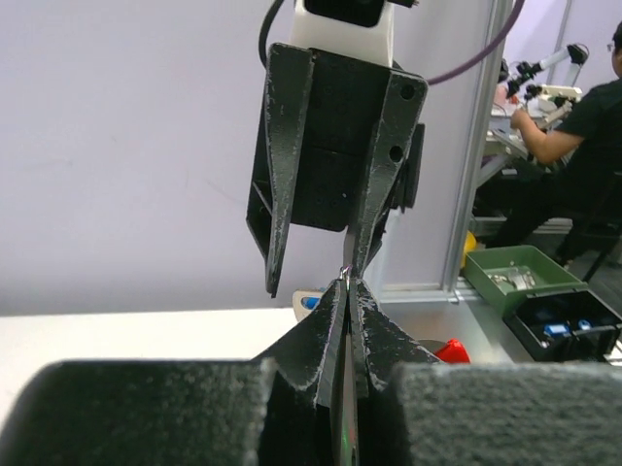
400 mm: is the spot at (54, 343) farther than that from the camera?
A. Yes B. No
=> A
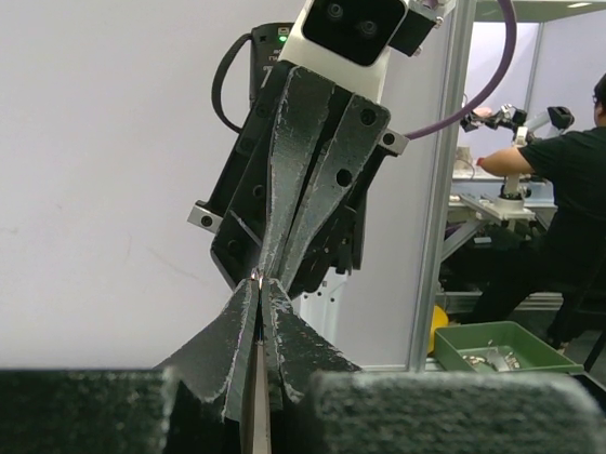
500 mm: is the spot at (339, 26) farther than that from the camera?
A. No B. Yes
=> A
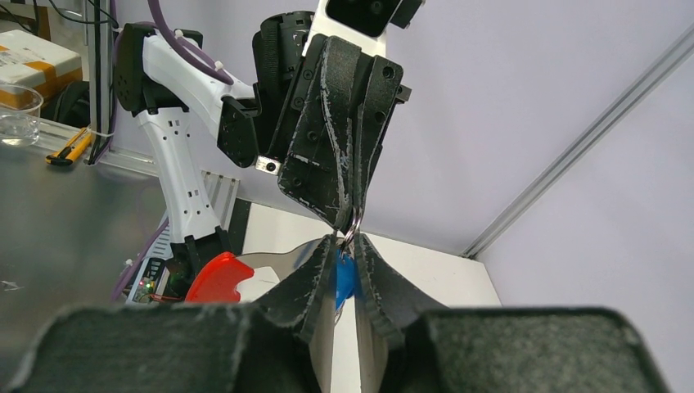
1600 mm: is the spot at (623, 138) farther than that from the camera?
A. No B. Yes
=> A
